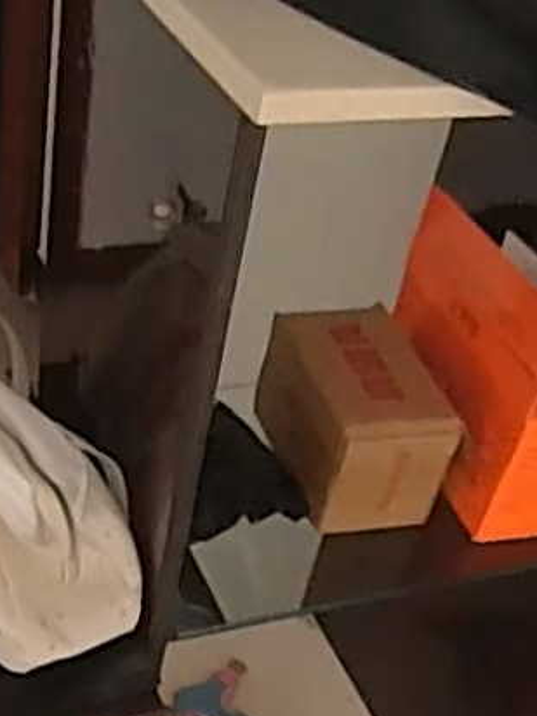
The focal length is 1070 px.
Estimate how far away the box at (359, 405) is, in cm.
89.8
